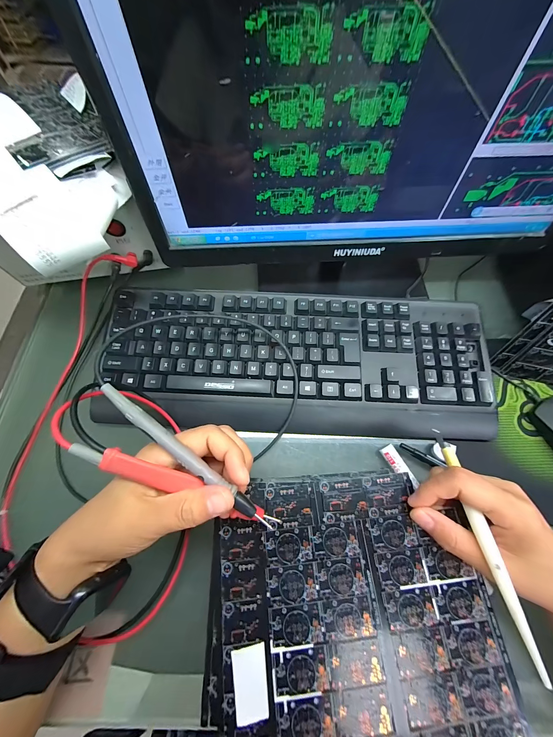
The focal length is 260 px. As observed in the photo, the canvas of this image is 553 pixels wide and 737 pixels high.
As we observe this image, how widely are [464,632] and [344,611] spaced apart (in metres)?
0.086

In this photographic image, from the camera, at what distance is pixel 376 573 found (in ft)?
0.652

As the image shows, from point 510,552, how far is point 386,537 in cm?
7.9

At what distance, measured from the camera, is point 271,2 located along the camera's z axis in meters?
0.153

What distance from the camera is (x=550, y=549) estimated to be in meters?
0.175

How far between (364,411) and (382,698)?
0.209 metres

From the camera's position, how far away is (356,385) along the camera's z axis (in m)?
0.281

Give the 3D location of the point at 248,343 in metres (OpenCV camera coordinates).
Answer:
(-0.032, -0.028, 0.293)

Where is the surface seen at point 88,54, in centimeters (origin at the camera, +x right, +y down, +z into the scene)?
(-12.0, -20.0, 16.6)

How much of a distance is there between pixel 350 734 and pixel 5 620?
0.755 ft

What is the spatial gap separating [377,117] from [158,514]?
321mm

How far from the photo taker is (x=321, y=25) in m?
0.161

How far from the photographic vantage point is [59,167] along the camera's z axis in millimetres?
210

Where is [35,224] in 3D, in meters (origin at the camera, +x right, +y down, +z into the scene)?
(-0.183, -0.109, 0.198)

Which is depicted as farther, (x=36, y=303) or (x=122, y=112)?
(x=36, y=303)

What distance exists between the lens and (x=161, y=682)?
0.724 ft

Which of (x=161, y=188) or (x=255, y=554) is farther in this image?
(x=161, y=188)

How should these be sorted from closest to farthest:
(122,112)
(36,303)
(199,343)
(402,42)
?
(402,42) < (122,112) < (199,343) < (36,303)

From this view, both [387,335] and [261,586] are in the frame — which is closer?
[261,586]

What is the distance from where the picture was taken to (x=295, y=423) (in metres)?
0.282

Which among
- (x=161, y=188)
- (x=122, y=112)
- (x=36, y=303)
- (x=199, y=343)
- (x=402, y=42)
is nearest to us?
(x=402, y=42)

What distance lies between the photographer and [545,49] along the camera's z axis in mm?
173

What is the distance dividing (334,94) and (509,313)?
1.163 ft
